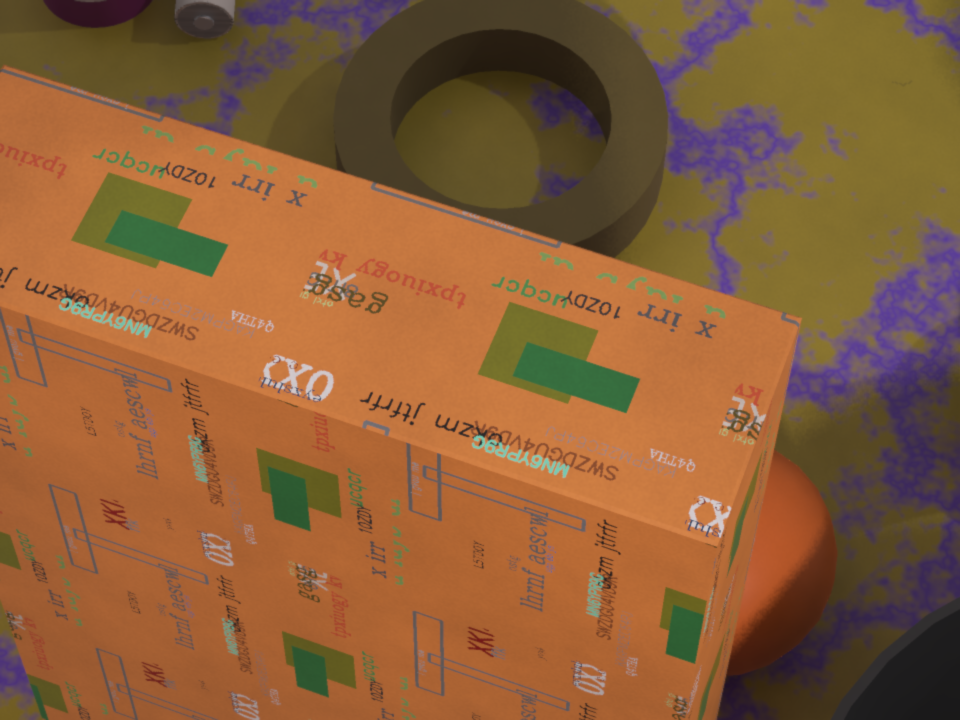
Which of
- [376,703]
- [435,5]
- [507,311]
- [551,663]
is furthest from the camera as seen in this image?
[435,5]

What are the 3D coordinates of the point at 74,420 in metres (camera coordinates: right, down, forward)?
(-0.092, 0.014, 0.591)

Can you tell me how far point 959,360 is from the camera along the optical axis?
871mm

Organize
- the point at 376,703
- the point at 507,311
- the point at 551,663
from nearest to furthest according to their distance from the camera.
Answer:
1. the point at 507,311
2. the point at 551,663
3. the point at 376,703

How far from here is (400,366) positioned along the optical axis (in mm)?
549

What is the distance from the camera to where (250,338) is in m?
0.552

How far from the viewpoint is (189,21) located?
930 millimetres

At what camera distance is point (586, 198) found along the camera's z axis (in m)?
0.875

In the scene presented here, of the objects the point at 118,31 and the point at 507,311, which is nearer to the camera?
the point at 507,311

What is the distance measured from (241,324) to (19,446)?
0.290 feet

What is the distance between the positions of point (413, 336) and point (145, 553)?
123 millimetres

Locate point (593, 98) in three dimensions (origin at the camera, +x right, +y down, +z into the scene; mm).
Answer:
(40, -92, 915)

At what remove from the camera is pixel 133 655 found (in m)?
0.702

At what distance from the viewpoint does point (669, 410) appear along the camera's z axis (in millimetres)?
544

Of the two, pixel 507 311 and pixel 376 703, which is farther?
pixel 376 703

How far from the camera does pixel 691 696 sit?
60.2cm

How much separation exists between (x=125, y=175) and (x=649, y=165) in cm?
33.8

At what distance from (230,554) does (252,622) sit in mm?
36

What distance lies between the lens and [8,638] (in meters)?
0.817

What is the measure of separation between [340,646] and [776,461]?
0.189 m

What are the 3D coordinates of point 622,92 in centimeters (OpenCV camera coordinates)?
(4.9, -9.2, 89.8)

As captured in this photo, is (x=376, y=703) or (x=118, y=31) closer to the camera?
(x=376, y=703)

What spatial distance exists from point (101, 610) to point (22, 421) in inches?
3.79
